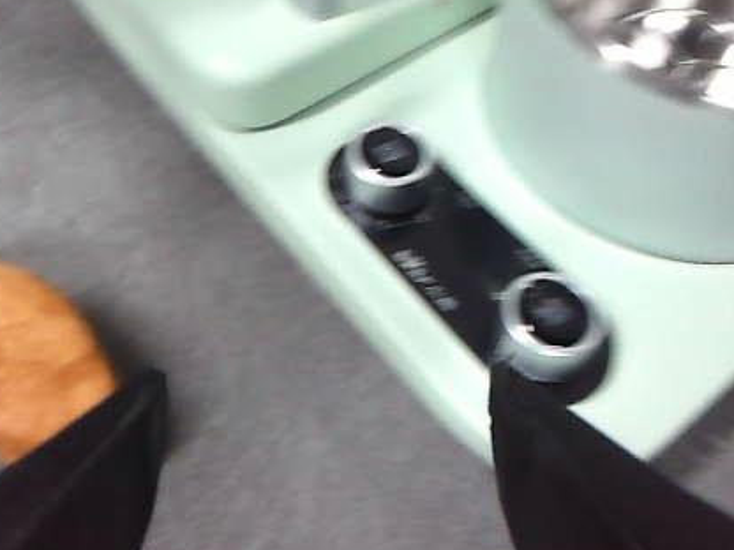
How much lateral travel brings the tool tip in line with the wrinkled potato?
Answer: Probably 11.0 cm left.
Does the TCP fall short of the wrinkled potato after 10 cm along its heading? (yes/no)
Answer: yes
